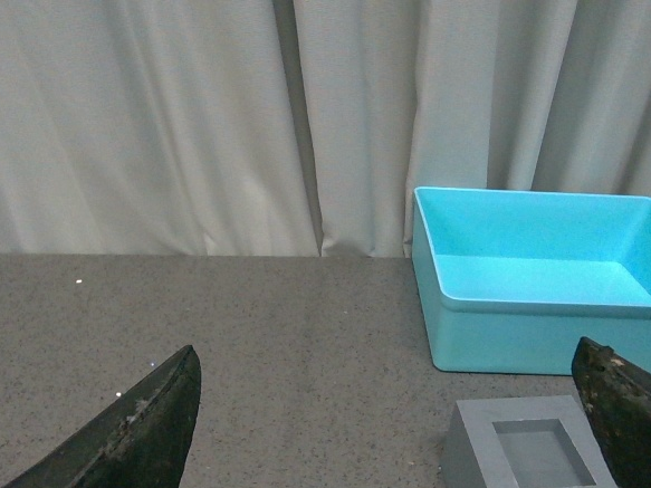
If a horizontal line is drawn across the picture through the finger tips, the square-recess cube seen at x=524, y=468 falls below it.
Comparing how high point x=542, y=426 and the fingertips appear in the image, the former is lower.
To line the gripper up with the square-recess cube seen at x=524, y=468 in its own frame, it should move 11.4 cm to the right and 19.3 cm down.
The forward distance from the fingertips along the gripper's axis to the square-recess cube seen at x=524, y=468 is 11.2 cm.
